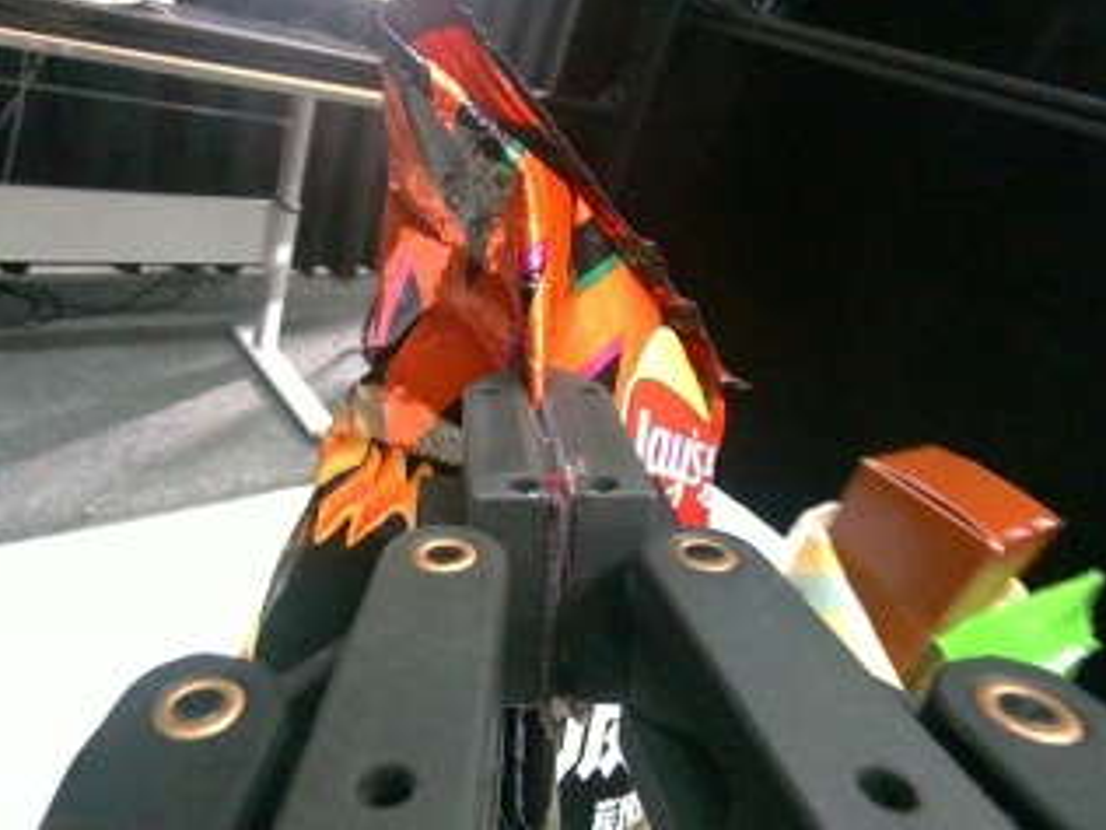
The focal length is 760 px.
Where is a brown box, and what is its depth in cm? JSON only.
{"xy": [939, 530], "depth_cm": 24.3}
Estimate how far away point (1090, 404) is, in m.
1.002
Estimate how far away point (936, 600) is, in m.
0.245
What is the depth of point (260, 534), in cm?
45.8
